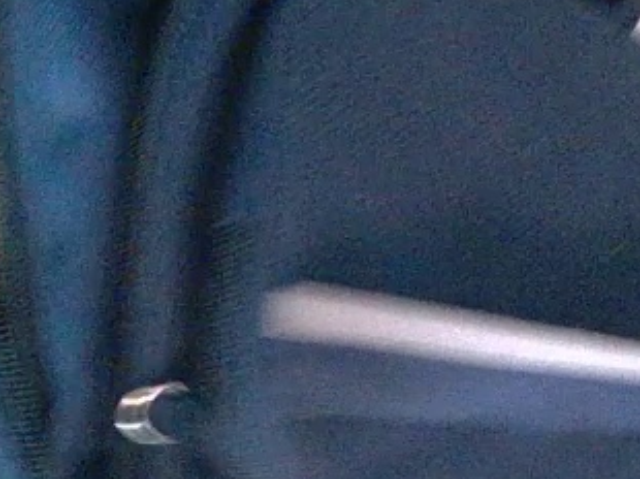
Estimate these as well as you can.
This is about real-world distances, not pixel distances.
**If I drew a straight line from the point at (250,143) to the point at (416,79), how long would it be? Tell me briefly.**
Estimated: 45 mm.

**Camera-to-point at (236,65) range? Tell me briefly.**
Somewhere near 168 mm.

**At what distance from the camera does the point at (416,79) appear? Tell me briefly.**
Estimated at 187 mm.

